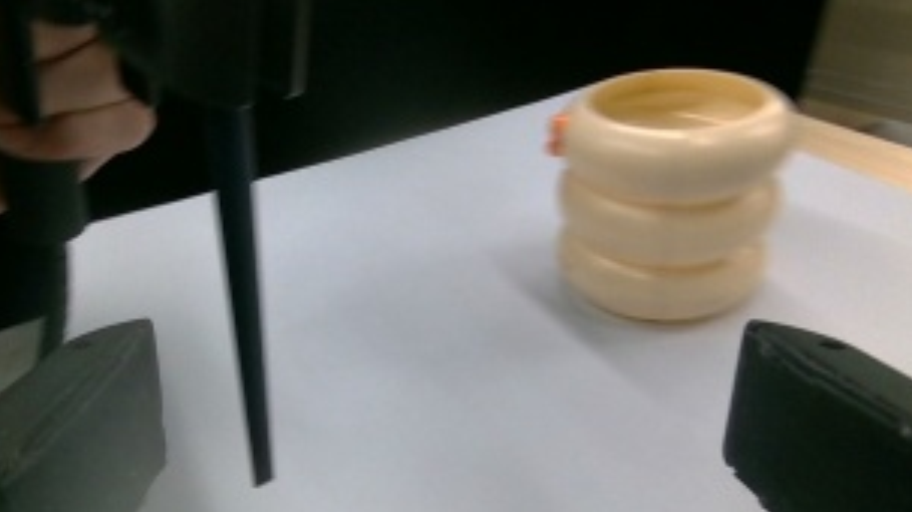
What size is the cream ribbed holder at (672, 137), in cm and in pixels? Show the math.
Real size: about 12.7 cm
Edge pixels: (672, 70), (672, 320)
Size in the image = 320 - 70 = 250 px
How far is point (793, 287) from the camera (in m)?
0.328
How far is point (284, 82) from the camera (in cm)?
10.8
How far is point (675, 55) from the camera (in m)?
1.088
